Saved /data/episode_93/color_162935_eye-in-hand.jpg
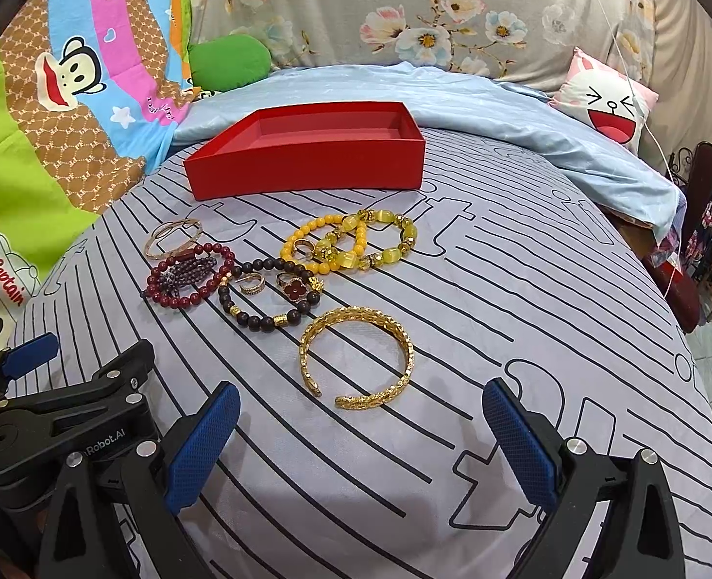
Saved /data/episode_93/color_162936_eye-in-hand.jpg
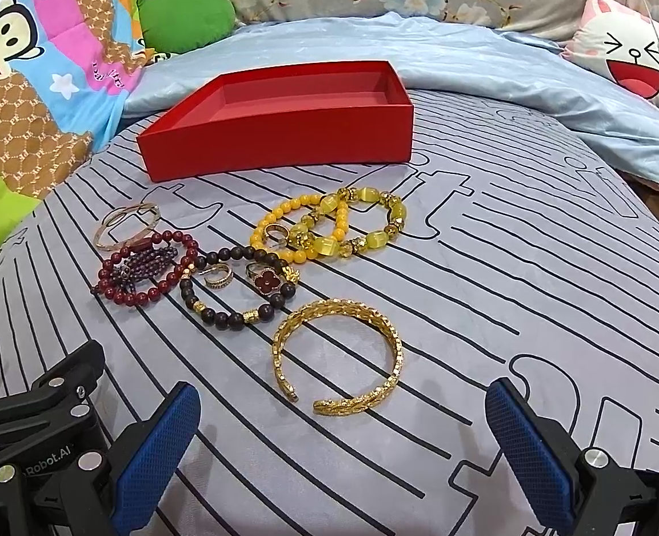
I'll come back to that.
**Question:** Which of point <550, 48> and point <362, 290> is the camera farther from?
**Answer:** Looks like point <550, 48>.

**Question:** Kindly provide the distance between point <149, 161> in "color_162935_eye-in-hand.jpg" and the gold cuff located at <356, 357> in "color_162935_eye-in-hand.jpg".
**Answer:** About 537 mm, straight-line.

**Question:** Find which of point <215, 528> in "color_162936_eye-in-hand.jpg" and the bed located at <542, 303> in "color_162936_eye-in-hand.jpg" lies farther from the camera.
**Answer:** The bed located at <542, 303> in "color_162936_eye-in-hand.jpg" is further away.

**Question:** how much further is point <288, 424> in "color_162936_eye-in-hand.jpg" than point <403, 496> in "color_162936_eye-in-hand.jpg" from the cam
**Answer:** Point <288, 424> in "color_162936_eye-in-hand.jpg" is farther by 28 mm.

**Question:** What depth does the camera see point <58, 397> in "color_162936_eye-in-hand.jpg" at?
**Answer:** Close to 92 mm.

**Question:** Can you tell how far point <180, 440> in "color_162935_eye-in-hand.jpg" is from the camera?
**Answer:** It's 69 mm away.

